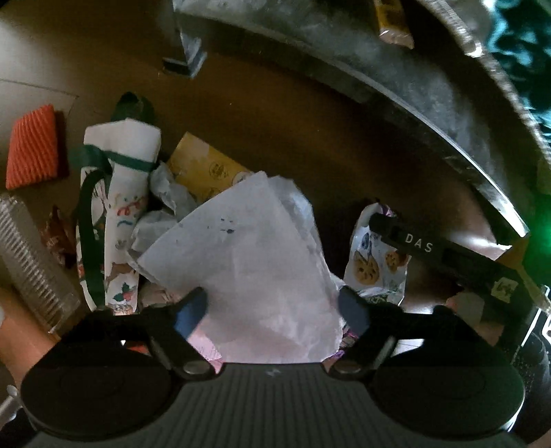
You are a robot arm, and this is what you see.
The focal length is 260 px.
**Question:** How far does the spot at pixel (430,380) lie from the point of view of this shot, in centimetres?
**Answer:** 4.8

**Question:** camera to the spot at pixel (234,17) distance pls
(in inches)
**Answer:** 4.8

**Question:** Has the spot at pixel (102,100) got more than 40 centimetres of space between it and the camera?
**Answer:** No

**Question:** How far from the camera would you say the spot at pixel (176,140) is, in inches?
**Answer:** 8.7

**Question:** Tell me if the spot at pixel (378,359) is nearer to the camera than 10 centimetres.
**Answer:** Yes

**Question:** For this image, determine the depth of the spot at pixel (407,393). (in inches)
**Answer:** 1.8

